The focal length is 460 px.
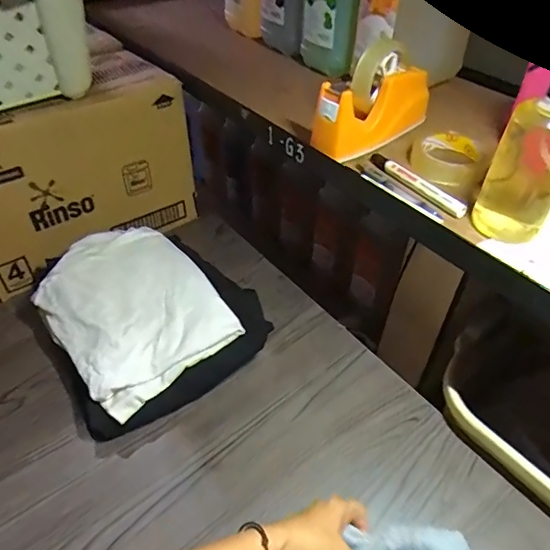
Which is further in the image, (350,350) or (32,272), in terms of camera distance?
(32,272)

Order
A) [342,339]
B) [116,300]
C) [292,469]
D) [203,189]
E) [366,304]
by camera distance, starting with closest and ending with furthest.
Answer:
[292,469]
[116,300]
[342,339]
[366,304]
[203,189]

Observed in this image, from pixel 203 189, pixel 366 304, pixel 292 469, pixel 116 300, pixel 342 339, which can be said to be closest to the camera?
pixel 292 469

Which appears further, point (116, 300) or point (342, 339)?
point (342, 339)

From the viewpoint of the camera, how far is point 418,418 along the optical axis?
0.643 meters

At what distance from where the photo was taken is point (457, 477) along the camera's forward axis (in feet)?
1.919

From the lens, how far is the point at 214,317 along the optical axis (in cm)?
64.2

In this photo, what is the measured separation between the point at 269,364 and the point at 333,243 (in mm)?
405

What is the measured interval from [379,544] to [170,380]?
317 mm

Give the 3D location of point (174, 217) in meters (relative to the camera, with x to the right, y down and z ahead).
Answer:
(-0.203, -0.116, 0.931)

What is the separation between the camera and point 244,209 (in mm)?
1326

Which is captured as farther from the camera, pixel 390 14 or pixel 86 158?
pixel 86 158

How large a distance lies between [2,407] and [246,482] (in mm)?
360

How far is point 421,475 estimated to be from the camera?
58.7 centimetres

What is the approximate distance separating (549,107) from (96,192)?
65.9 cm

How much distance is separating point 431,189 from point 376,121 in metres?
0.129

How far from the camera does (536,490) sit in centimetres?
56.2

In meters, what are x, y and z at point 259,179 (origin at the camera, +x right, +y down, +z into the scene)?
(-0.039, -0.240, 1.154)

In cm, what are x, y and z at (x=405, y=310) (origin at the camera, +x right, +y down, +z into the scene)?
(22.1, 6.1, 78.4)

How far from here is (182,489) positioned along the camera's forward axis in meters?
0.573

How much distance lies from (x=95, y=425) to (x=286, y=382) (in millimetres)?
270

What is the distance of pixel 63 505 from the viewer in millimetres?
550

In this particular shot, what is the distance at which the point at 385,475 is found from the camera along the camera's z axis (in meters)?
0.589
